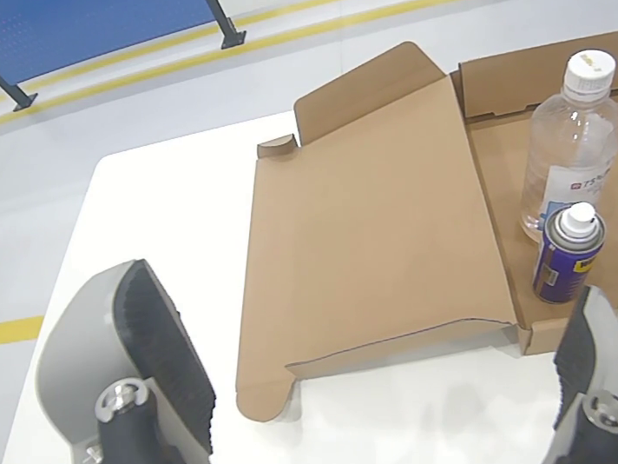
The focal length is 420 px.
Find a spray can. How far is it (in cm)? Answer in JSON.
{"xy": [571, 254], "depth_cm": 30.8}
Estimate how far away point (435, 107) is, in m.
0.455
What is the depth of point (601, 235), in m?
0.301
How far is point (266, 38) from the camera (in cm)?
225.2
